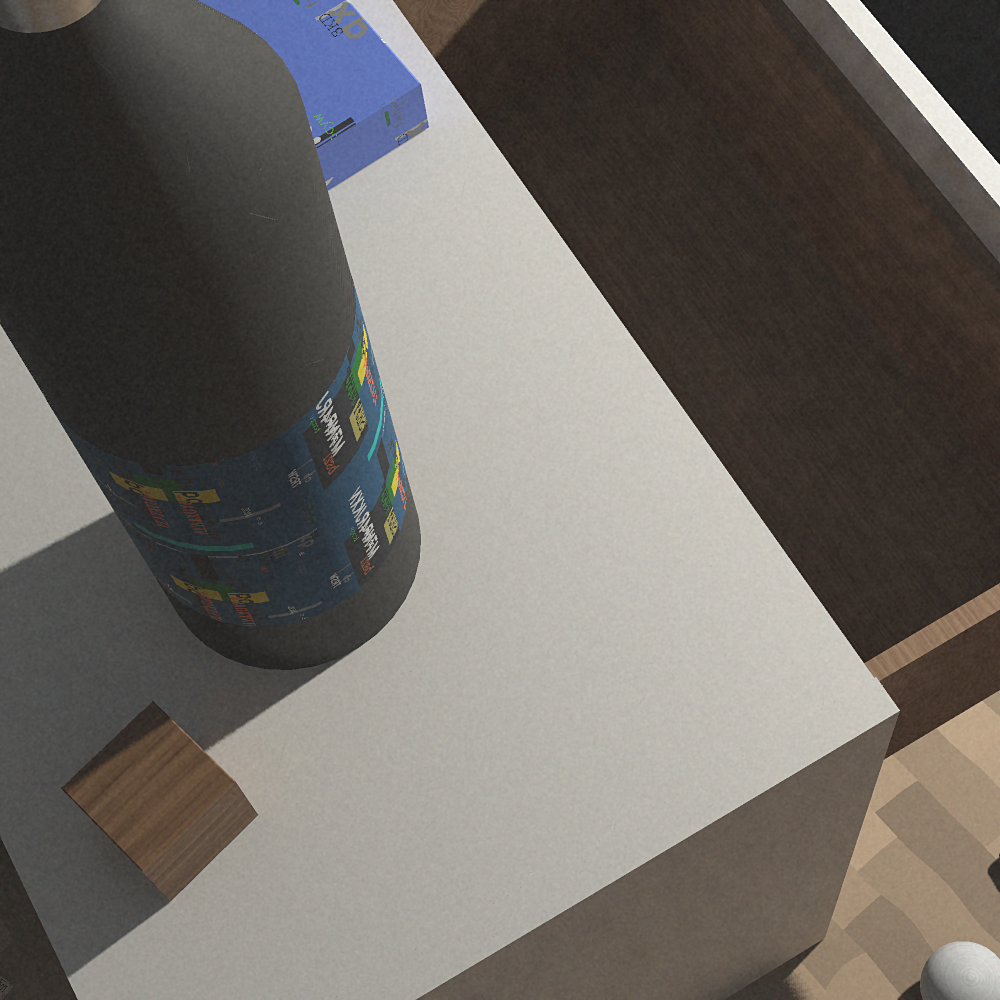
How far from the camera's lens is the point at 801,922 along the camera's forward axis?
0.861m

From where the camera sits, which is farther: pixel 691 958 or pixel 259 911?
pixel 691 958

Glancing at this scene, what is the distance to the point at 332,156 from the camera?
71.5 cm

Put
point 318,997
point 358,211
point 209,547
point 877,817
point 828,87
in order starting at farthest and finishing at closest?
point 877,817 > point 828,87 > point 358,211 > point 318,997 > point 209,547

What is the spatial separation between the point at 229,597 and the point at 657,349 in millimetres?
326

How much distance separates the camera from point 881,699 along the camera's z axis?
63.3cm

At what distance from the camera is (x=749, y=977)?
909 mm

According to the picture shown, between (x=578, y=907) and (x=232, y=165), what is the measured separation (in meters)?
0.283

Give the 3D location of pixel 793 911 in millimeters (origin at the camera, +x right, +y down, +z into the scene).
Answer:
(122, 171, 828)

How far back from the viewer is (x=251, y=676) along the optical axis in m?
0.653

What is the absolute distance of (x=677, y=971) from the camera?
0.800 m

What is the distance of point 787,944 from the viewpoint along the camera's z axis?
889 mm

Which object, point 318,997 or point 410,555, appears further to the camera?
point 410,555

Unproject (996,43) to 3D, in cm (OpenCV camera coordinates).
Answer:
(33.1, -30.4, 132.5)

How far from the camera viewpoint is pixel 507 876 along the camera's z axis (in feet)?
2.029

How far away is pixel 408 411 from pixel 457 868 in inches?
6.38

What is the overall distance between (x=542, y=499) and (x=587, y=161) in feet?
0.946
